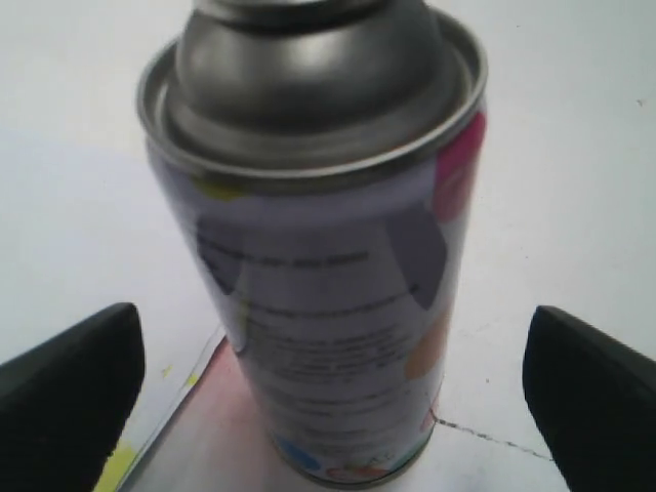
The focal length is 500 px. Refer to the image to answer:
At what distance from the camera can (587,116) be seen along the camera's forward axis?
288 millimetres

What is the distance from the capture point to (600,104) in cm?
29.5

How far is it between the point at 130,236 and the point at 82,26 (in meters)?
0.271

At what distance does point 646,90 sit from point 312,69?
0.999ft

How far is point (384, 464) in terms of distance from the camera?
150 mm

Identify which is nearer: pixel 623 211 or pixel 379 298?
pixel 379 298

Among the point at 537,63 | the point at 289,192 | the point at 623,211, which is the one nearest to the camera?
the point at 289,192

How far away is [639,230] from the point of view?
8.96 inches

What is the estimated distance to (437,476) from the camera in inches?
6.43

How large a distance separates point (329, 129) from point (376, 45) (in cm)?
1.4

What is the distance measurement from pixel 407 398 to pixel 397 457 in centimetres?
3.7

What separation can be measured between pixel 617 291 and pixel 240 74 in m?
0.192

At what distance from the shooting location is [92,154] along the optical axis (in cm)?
29.5

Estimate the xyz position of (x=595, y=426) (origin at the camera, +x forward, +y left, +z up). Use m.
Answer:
(0.087, -0.046, -0.034)

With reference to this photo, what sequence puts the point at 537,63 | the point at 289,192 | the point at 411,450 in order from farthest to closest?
the point at 537,63, the point at 411,450, the point at 289,192

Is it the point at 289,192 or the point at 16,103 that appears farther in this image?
the point at 16,103

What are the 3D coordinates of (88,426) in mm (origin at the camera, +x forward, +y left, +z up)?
(87, 41, -35)

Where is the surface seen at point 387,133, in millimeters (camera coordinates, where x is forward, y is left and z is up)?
(73, -9, 13)

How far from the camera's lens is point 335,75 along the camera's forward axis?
7.1 cm

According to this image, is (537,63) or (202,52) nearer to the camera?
(202,52)

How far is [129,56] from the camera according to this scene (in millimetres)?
380

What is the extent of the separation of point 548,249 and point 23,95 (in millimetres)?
346

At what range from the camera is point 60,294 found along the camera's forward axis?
0.223 meters
